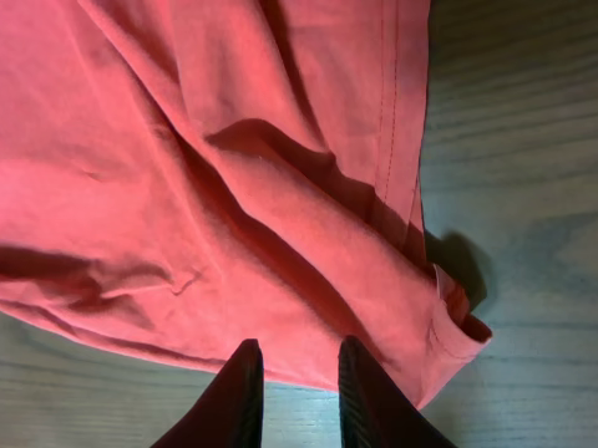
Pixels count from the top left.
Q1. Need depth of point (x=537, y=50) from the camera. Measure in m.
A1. 0.15 metres

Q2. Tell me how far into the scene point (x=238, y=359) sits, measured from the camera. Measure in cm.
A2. 8 centimetres

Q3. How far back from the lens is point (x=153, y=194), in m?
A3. 0.21 metres

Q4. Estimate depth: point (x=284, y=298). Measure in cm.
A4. 20 centimetres

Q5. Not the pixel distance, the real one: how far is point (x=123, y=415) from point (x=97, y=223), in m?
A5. 0.15 metres

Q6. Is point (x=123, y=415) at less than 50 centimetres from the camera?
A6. yep

